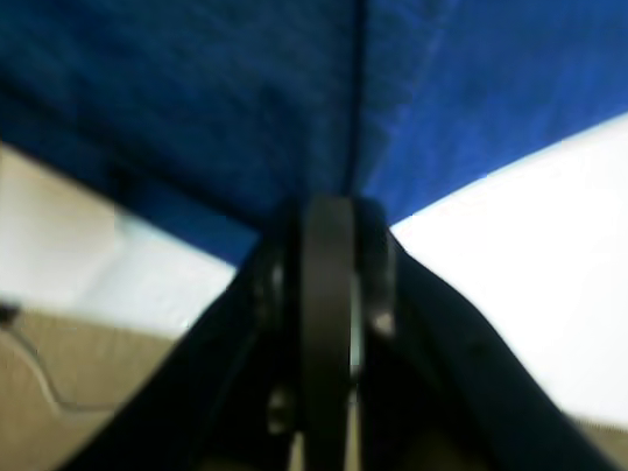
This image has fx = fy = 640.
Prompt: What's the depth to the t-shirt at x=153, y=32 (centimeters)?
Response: Close to 12.8 cm.

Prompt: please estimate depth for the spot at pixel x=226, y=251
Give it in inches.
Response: It's about 5.6 in away.

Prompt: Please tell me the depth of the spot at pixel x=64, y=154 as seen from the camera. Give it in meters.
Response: It's roughly 0.136 m from the lens.

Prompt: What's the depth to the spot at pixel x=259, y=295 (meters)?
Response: 0.091 m or so.

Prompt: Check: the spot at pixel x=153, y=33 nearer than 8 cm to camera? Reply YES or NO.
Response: NO

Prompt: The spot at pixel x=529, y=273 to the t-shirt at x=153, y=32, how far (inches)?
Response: About 4.3 in apart.

